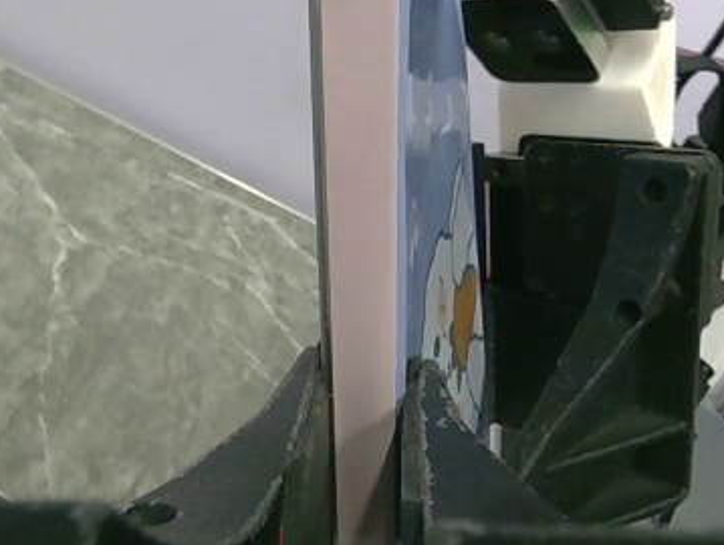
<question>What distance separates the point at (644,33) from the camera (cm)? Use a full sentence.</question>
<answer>The image puts the point at (644,33) at a depth of 22.8 cm.</answer>
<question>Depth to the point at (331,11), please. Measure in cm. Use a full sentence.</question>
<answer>Seen from the camera, the point at (331,11) lies at a depth of 10.9 cm.</answer>
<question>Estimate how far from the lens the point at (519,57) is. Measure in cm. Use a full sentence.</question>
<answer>The point at (519,57) sits 23.8 cm from the camera.</answer>
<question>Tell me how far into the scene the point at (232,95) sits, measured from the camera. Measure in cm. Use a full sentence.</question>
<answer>In camera coordinates, the point at (232,95) has a depth of 76.4 cm.</answer>
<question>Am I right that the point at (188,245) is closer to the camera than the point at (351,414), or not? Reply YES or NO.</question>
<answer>NO.</answer>
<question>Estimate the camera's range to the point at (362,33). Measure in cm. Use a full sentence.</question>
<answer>Looking through the camera, the point at (362,33) is about 10.9 cm away.</answer>
